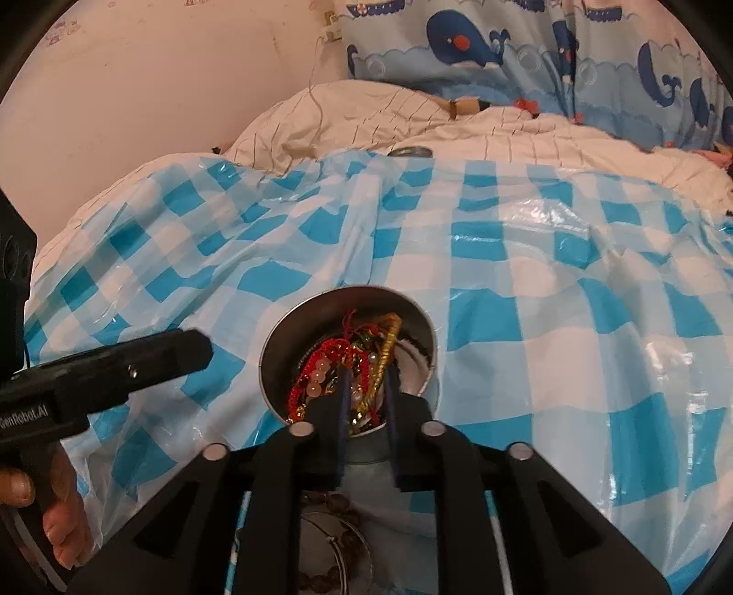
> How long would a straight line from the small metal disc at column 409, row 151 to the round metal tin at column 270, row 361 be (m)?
Just about 0.563m.
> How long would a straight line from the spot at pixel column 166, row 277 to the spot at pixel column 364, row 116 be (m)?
Just about 0.712m.
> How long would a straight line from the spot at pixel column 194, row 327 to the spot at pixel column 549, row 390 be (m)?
Just about 0.293m.
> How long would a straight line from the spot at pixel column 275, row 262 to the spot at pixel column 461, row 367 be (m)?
Just about 0.204m.
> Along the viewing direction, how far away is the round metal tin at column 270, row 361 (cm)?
The round metal tin at column 270, row 361 sits about 15.8cm away.
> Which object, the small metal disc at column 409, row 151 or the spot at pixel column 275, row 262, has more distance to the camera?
The small metal disc at column 409, row 151 is the farther one.
